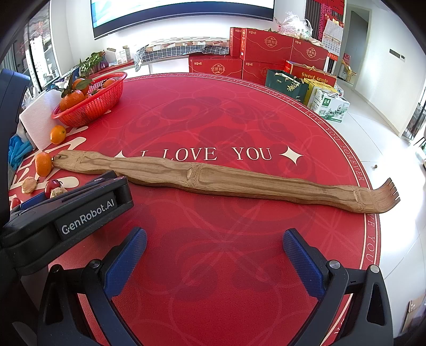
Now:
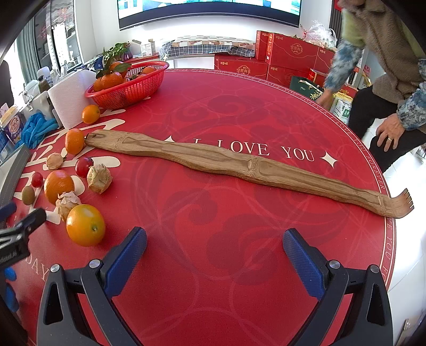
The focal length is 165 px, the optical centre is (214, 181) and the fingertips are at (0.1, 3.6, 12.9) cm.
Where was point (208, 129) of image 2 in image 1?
[156, 139]
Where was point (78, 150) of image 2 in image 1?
[47, 172]
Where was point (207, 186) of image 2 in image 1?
[147, 200]
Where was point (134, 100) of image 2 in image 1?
[95, 116]
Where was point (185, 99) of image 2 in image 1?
[141, 108]
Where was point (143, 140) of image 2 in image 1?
[96, 158]
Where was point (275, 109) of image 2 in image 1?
[232, 107]
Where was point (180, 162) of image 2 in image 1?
[125, 178]
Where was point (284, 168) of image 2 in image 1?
[229, 173]
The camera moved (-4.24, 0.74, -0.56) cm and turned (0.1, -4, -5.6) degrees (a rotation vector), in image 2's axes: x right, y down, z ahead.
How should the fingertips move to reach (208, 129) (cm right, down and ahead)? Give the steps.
Match in image 1: (156, 139)
Lens distortion: too large to triangulate
Estimated depth ≈ 18.9 cm
Right of the camera ≈ -0.7 cm
Down from the camera ≈ -6.2 cm
Offset = (right, down, depth) − fingertips = (-0.7, -6.2, 18.9) − (0.1, 3.6, 12.9) = (-0.8, -9.8, 6.0) cm
Would closing now pinch that exact spot? no
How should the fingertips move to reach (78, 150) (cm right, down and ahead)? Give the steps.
Match in image 1: (47, 172)
Lens distortion: too large to triangulate
Estimated depth ≈ 16.3 cm
Right of the camera ≈ -18.4 cm
Down from the camera ≈ -4.2 cm
Offset = (right, down, depth) − fingertips = (-18.4, -4.2, 16.3) − (0.1, 3.6, 12.9) = (-18.5, -7.8, 3.4) cm
Would closing now pinch that exact spot? no
